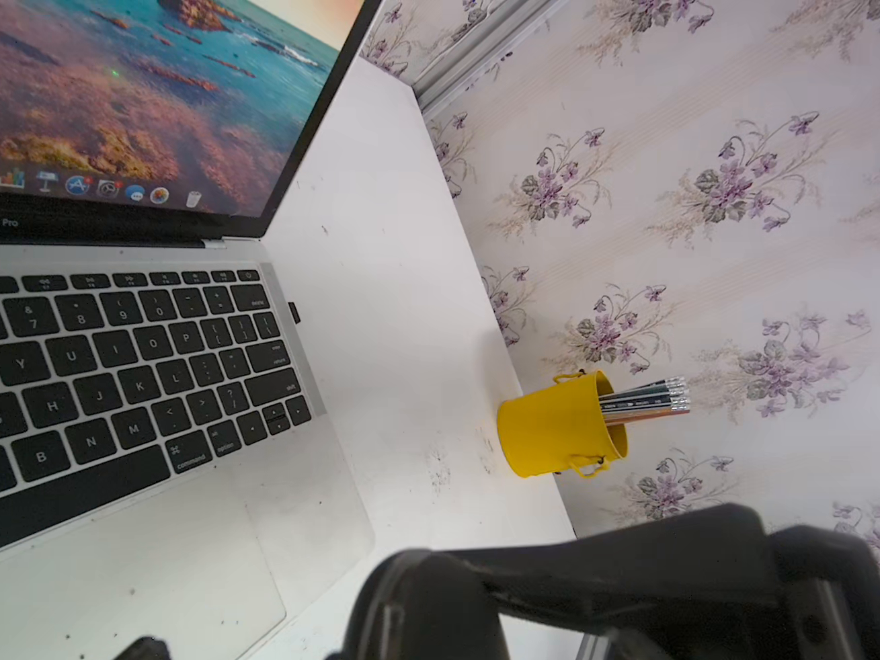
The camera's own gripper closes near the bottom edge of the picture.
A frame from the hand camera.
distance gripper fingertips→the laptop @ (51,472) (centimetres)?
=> 17.0 centimeters
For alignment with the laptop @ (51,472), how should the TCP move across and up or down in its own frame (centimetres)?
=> left: 14.1 centimeters, then down: 2.3 centimeters
